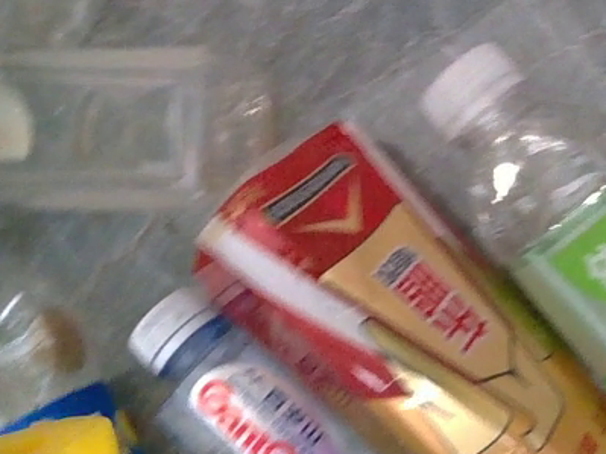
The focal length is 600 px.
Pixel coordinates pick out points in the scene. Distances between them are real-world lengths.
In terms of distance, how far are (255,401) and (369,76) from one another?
131 millimetres

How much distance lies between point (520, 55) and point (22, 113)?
187 millimetres

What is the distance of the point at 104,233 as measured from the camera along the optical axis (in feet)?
0.925

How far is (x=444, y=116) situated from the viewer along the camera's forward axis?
0.627 feet

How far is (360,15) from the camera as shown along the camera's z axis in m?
0.237

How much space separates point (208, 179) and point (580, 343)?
0.132 meters

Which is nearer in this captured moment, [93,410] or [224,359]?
[224,359]

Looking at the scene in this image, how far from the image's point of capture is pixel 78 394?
252 mm

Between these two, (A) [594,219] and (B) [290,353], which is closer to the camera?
(A) [594,219]

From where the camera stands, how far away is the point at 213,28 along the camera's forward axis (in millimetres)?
259

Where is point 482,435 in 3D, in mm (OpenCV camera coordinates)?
(51, 60, 165)

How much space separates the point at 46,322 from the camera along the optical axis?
0.910 ft

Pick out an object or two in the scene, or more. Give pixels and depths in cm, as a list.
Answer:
- red-and-gold bottle (413, 334): 16.7 cm
- pink-labelled bottle (254, 433): 20.2 cm

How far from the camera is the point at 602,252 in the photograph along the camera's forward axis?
160 mm

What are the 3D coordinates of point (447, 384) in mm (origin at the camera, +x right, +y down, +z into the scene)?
(41, 45, 166)

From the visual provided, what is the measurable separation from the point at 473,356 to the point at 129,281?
6.65 inches

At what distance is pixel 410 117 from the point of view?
232mm

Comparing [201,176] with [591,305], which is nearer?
[591,305]
